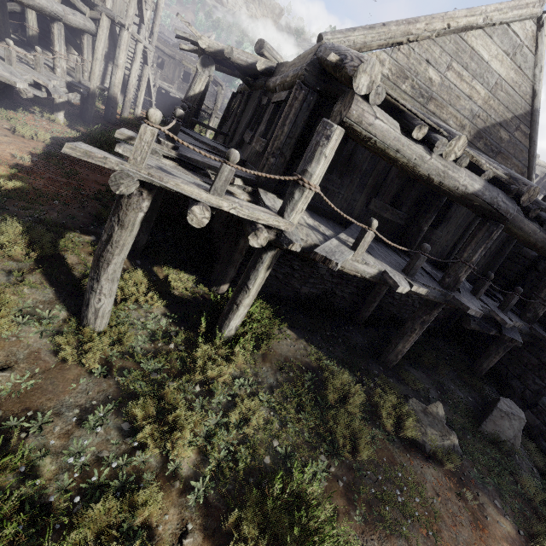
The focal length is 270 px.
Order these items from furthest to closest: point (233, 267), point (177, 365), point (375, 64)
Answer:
1. point (233, 267)
2. point (177, 365)
3. point (375, 64)

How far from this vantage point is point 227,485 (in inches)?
139

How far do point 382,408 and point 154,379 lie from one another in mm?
4547

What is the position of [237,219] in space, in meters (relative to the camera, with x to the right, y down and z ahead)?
(-0.86, -1.30, 6.64)

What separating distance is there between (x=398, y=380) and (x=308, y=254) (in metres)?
4.58

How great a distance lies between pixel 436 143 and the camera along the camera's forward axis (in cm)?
470

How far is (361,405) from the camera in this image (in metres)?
5.67

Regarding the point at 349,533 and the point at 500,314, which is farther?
the point at 500,314

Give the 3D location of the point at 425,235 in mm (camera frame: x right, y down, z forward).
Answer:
(4759, -1160, 8531)

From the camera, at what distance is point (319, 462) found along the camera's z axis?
4398 millimetres

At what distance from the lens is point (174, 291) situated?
659cm

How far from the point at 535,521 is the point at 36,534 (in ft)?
25.1

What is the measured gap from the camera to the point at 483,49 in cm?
640

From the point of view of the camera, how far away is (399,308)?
10031 mm

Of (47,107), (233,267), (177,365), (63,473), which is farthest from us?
(47,107)

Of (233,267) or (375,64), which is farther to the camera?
(233,267)

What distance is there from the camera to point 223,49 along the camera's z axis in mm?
8727

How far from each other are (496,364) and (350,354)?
720cm

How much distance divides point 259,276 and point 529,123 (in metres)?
8.90

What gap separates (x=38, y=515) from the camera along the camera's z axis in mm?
2785

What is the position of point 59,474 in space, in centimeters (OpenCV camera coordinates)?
(-245, 231, 313)

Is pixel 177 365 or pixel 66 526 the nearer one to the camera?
pixel 66 526

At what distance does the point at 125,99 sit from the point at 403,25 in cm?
1780
